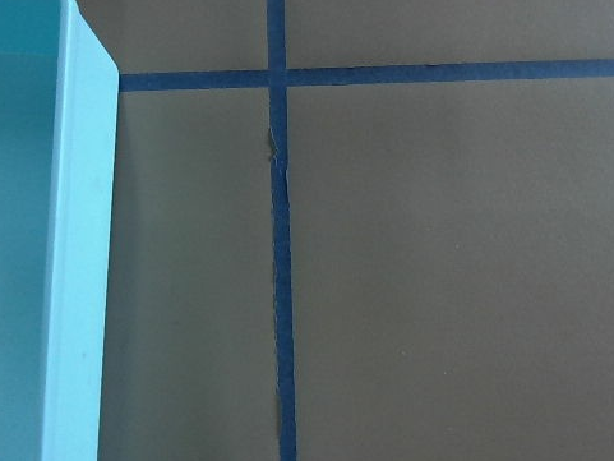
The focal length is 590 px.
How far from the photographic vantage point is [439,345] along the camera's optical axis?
35.3 cm

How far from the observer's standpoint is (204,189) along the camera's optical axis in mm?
345

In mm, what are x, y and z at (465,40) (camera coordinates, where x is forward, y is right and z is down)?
(347, 94, -113)

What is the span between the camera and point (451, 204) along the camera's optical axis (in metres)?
0.350

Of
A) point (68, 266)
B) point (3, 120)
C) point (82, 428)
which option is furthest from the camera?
point (3, 120)

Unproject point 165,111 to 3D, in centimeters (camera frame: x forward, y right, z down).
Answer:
(34.2, -8.3, -7.0)

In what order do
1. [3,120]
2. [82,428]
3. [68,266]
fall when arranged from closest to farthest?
1. [68,266]
2. [82,428]
3. [3,120]

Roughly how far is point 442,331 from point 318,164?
0.123 m

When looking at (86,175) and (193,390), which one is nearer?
(86,175)

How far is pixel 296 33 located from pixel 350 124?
6.2cm

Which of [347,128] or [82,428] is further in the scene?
[347,128]

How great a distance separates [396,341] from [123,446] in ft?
0.565

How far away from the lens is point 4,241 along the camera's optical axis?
1.106 ft

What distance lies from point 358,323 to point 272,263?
6.2cm

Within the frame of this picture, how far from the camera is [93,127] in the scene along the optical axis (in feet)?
0.944

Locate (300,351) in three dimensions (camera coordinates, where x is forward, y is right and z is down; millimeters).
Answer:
(350, -4, 71)

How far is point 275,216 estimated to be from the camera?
1.139 ft

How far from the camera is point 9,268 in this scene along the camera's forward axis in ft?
1.107

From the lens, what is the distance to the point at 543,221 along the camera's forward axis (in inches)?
13.89

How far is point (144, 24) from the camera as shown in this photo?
34.0 centimetres

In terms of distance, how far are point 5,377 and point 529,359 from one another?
0.306 metres

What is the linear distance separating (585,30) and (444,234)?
148 mm
